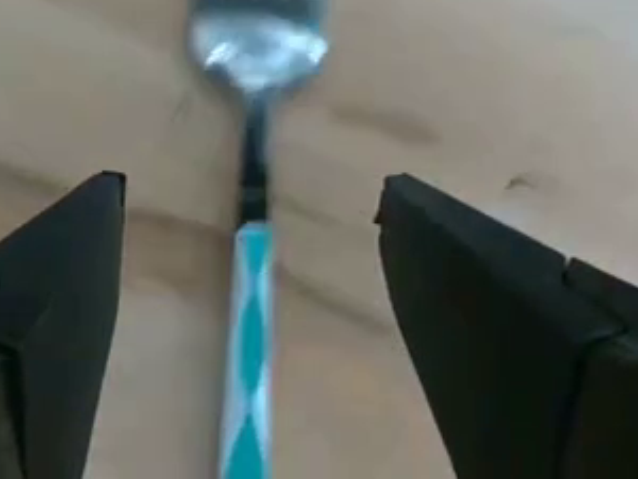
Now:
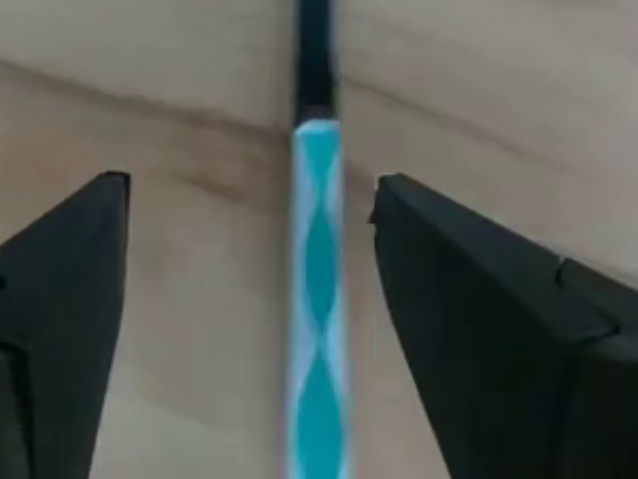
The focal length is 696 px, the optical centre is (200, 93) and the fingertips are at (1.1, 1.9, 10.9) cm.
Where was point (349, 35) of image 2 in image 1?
[278, 161]
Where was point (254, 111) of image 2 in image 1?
[203, 217]
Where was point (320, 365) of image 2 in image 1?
[248, 429]
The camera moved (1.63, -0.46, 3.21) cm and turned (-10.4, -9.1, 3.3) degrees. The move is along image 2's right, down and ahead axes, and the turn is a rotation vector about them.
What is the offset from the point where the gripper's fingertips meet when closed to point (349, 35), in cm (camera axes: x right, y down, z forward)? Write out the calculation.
Match in image 1: (278, 161)
Lens distortion: small
Corrected for the turn = (278, 161) rotated by (10.4, 9.1, -3.3) degrees = (393, 26)
Parallax in x = 393 − 349 = 44 px
Pixels from centre = 393 − 200 = 193 px
Depth = (focal length × move right − pixels from centre × move ahead) ÷ parallax = (696 × 1.63 − 193 × 3.21) ÷ 44 = (1134.48 − 619.53) ÷ 44 = 514.95 ÷ 44 = 11.7 cm
Right of the camera = (x − centre x) × depth ÷ focal length = (349 − 200) × 11.7 ÷ 696 = 2.5 cm
Down from the camera = (y − centre y) × depth ÷ focal length = (35 − 93) × 11.7 ÷ 696 = -1.0 cm
Offset = (right, down, depth) − fingertips = (2.5, -1.0, 11.7) − (1.1, 1.9, 10.9) = (1.4, -2.9, 0.8) cm
Between the fingers? no
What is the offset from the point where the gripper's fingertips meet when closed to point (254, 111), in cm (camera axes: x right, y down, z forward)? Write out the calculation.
Match in image 1: (203, 217)
Lens distortion: small
Corrected for the turn = (203, 217) rotated by (10.4, 9.1, -3.3) degrees = (317, 86)
Parallax in x = 317 − 254 = 63 px
Pixels from centre = 317 − 200 = 117 px
Depth = (focal length × move right − pixels from centre × move ahead) ÷ parallax = (696 × 1.63 − 117 × 3.21) ÷ 63 = (1134.48 − 375.57) ÷ 63 = 758.91 ÷ 63 = 12.0 cm
Right of the camera = (x − centre x) × depth ÷ focal length = (254 − 200) × 12.0 ÷ 696 = 0.9 cm
Down from the camera = (y − centre y) × depth ÷ focal length = (111 − 93) × 12.0 ÷ 696 = 0.3 cm
Offset = (right, down, depth) − fingertips = (0.9, 0.3, 12.0) − (1.1, 1.9, 10.9) = (-0.2, -1.6, 1.1) cm
Between the fingers? no
